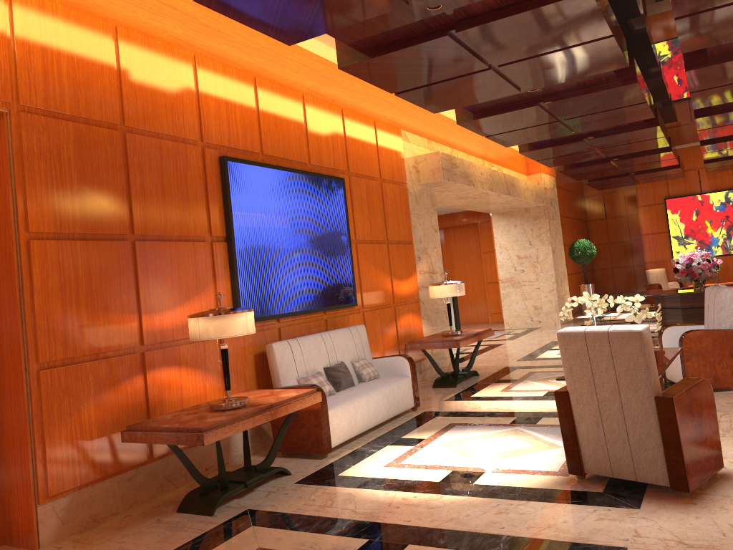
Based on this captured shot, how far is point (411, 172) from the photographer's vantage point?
29.7 feet

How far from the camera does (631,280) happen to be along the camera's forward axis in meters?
20.0

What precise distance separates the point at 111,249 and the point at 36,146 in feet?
2.70

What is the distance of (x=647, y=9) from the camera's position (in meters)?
7.31

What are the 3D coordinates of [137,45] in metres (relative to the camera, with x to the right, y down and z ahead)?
(-1.74, -1.55, 4.83)

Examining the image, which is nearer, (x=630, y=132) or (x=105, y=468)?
(x=105, y=468)

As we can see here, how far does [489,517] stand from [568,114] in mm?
6053

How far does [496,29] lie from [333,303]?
3.14 metres

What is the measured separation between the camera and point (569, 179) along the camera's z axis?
18973 mm

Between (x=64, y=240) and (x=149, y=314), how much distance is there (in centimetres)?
83

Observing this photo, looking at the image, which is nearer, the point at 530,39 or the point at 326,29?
the point at 326,29

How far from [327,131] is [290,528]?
451 centimetres

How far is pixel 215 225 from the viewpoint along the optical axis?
533cm

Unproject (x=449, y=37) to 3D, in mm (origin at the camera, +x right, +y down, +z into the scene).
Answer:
(673, -1726, 5166)

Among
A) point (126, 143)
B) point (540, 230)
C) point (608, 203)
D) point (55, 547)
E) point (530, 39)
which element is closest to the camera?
point (55, 547)

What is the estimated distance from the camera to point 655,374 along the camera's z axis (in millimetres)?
3526

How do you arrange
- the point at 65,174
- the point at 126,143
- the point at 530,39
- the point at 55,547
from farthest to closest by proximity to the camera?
the point at 530,39, the point at 126,143, the point at 65,174, the point at 55,547

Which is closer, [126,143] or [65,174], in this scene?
[65,174]

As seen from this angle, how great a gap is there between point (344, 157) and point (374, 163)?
2.35 ft

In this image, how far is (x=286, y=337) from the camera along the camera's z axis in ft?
19.7

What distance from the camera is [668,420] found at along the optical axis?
3464 millimetres

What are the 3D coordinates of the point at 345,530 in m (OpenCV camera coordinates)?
(-0.12, 1.57, 3.55)

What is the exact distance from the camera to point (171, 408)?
469 cm
